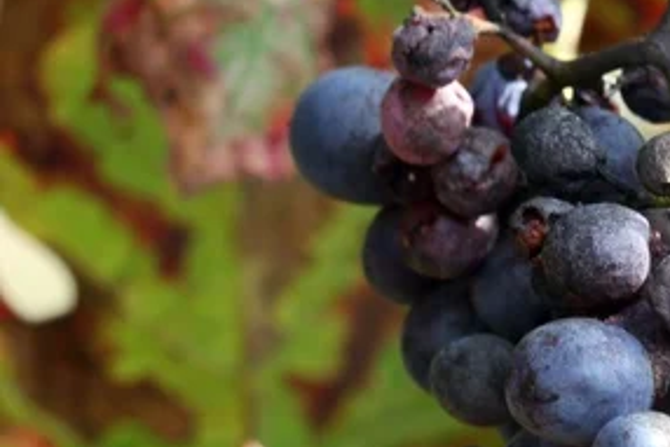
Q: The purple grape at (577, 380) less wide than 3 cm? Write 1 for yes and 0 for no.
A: 1
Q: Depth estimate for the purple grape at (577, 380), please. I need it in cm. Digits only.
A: 32.9
